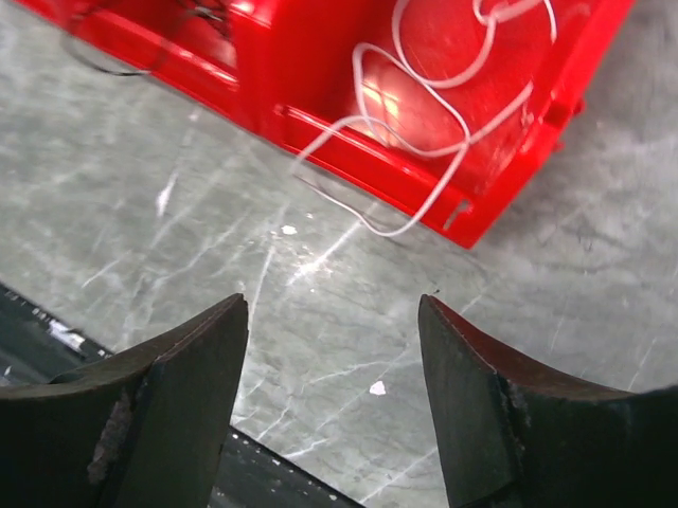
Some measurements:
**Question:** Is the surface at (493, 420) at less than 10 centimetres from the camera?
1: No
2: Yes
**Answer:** 2

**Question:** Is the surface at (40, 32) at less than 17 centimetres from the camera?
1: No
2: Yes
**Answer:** 1

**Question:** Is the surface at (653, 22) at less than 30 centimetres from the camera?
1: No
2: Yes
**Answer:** 2

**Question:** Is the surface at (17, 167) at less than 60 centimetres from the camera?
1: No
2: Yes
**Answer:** 2

